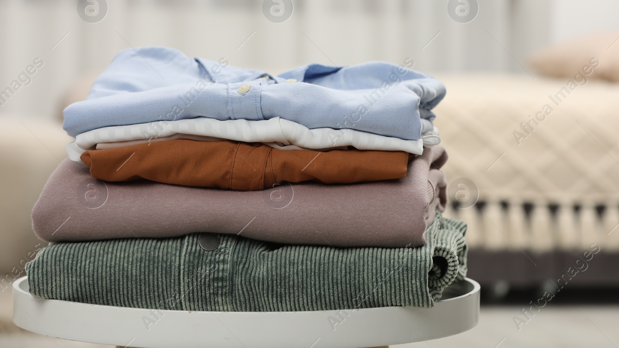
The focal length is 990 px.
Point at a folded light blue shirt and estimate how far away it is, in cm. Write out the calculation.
Location: (256, 94)
Edges: (70, 106), (440, 98)
Span in pixels = sqrt((440 - 70)^2 + (106 - 98)^2) = 370 px
Real span ≈ 28.1 cm
Distance from the camera = focal length * real span / span in pixels = 990 * 28.1 / 370 = 75.2 cm
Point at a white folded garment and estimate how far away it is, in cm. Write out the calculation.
Location: (250, 132)
Edges: (78, 135), (437, 138)
Span in pixels = sqrt((437 - 78)^2 + (138 - 135)^2) = 359 px
Real span ≈ 26.9 cm
Distance from the camera = focal length * real span / span in pixels = 990 * 26.9 / 359 = 74.2 cm
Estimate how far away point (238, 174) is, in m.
0.731
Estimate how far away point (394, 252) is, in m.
0.713
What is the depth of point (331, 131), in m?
0.737
